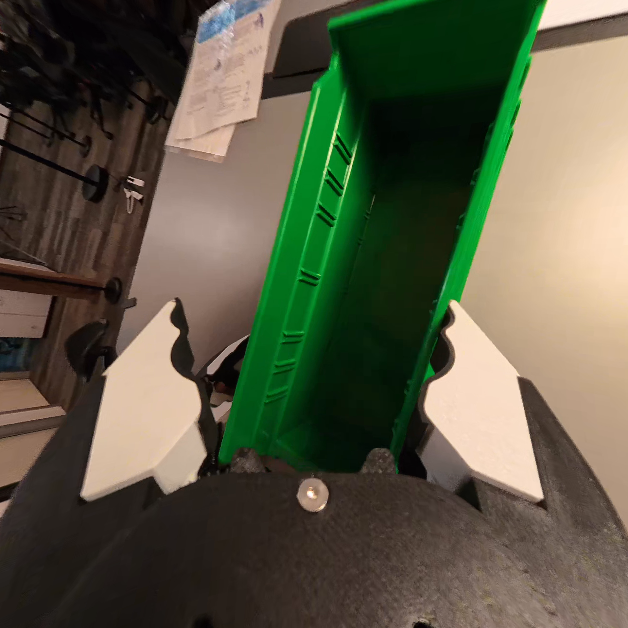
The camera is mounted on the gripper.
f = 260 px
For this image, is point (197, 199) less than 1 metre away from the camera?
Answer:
yep
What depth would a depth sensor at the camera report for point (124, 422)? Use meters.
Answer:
0.07 metres
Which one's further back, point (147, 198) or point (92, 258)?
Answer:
point (92, 258)
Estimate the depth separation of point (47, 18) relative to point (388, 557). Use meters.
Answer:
1.32 metres
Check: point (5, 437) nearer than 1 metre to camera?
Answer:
nope
